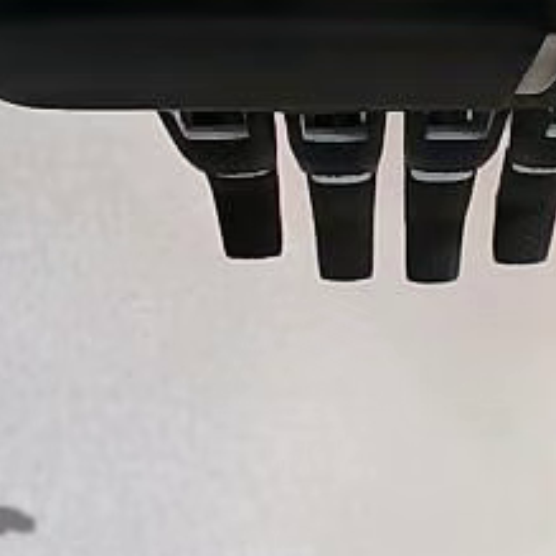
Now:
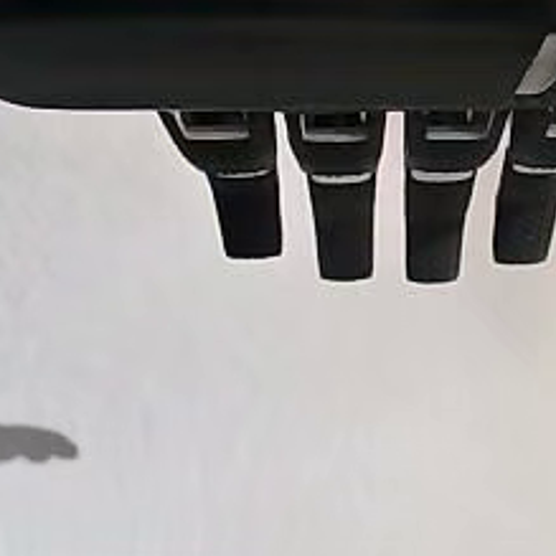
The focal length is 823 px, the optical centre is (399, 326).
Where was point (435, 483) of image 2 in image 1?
[289, 448]
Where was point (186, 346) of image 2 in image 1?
out of view
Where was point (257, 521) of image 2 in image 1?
[97, 525]
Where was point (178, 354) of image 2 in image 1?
out of view
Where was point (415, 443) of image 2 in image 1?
[260, 411]
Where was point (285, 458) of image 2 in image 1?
[118, 453]
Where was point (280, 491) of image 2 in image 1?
[118, 488]
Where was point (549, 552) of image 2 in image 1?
[419, 493]
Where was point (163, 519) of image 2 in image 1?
out of view
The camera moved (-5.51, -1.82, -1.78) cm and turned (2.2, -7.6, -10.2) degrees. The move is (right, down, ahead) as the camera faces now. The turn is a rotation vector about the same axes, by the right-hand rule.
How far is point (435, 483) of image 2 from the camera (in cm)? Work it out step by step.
Match in image 1: (289, 448)
Lens distortion: small
Corrected for the turn = (289, 448) rotated by (-2.2, 7.6, 10.2) degrees = (375, 467)
Disparity in x = 375 − 435 = -60 px
Pixels from centre = 375 − 399 = -24 px
Depth = (focal length × move right − pixels from centre × move ahead) ÷ disparity = (823 × (-5.51) − (-24) × (-1.78)) ÷ (-60) = (-4534.73 − 42.72) ÷ (-60) = -4577.45 ÷ (-60) = 76.3 cm
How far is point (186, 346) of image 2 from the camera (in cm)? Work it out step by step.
Match in image 1: out of view, so can't triangulate
Estimated depth ≈ 65.1 cm
